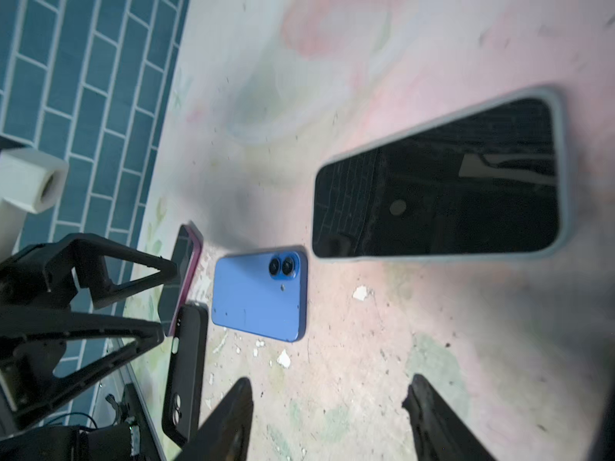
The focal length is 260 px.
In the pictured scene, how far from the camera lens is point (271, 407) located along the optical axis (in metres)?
0.224

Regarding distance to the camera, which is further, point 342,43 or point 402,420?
point 342,43

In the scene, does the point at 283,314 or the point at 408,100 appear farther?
the point at 283,314

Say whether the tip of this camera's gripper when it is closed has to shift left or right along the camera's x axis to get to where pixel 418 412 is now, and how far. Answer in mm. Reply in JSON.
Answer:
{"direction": "right", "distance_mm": 29}

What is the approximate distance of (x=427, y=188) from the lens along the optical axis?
0.145 meters

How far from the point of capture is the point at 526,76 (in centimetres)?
12.8

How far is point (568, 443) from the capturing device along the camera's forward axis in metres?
0.096

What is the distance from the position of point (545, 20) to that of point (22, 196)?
28.4cm

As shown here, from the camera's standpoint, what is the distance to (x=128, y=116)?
587 millimetres

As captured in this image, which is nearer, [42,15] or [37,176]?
[37,176]

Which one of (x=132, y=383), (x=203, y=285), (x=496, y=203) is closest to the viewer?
(x=496, y=203)

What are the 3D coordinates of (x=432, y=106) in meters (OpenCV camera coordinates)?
(0.080, -0.073, 0.161)

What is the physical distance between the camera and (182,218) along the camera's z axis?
1.400 feet

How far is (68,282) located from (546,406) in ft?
0.994

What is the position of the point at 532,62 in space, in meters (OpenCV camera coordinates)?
(0.115, -0.080, 0.128)

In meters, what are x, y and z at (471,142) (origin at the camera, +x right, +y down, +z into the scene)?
(0.086, -0.043, 0.132)

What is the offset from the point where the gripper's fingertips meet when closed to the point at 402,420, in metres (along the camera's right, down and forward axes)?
(0.050, 0.050, 0.052)

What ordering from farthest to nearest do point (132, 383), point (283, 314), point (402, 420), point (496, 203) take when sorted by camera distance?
point (132, 383)
point (283, 314)
point (402, 420)
point (496, 203)

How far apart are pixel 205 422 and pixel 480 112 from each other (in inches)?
6.74

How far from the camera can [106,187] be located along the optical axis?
583 mm

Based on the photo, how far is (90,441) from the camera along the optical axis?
365mm

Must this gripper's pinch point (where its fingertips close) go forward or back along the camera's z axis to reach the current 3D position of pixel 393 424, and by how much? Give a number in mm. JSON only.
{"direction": "forward", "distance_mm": 56}

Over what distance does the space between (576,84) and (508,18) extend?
0.177ft

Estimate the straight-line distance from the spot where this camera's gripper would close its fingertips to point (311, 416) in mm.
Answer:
126

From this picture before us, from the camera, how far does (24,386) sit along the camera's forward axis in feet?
0.441

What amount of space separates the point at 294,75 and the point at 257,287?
0.667 feet
